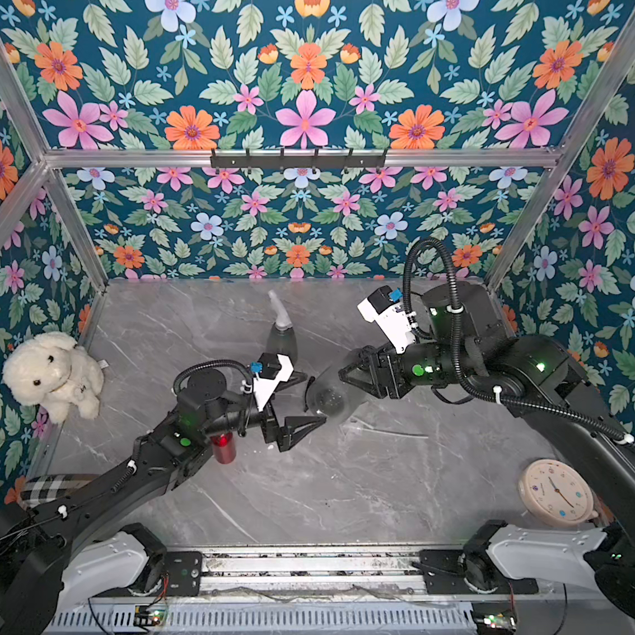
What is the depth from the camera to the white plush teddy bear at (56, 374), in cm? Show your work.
Edge pixels: (13, 347), (98, 402)
True span ≈ 21.7 cm
Apparent span = √((98 - 13)² + (402 - 347)²) = 101 px
Focal length ≈ 410 px
Depth = focal length · true span / apparent span = 410 · 21.7 / 101 = 88.1 cm
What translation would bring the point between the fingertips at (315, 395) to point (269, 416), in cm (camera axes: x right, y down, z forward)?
-7.8, 1.9, -7.3
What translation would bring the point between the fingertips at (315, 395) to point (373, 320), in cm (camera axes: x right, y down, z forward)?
7.0, -12.9, -12.2
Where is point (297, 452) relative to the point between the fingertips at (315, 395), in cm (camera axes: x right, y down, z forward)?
-2.0, 16.5, 20.6
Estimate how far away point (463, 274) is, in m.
1.252
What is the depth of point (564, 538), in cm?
53.7
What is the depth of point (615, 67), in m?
0.787
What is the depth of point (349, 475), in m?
0.870
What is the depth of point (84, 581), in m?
0.518
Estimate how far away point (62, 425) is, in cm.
96.0
